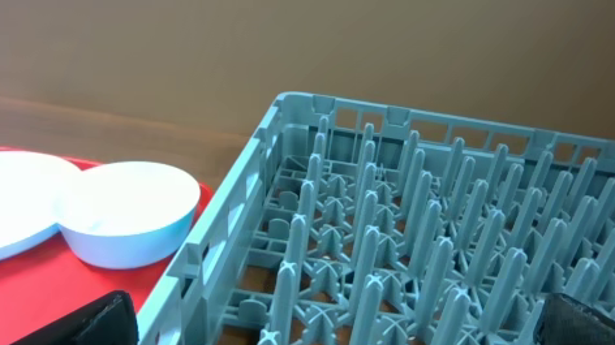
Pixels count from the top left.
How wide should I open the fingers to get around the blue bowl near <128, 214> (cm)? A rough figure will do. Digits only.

10

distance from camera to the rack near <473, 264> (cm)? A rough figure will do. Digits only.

37

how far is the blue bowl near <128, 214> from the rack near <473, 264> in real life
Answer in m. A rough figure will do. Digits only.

0.31

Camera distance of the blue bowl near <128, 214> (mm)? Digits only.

368

